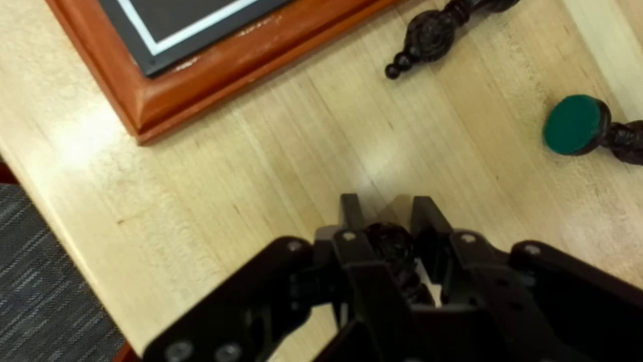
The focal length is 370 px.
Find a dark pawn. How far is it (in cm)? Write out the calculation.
Position in the image: (581, 129)
Endpoints: (593, 149), (599, 100)
Size in the image = √((599 − 593)² + (149 − 100)²) = 49 px
Actual size ≈ 2.1 cm
Distance from the camera = focal length × actual size / size in the image = 370 × 2.1 / 49 = 15.9 cm
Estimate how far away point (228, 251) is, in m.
0.169
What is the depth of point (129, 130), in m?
0.151
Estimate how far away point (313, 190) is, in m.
0.173
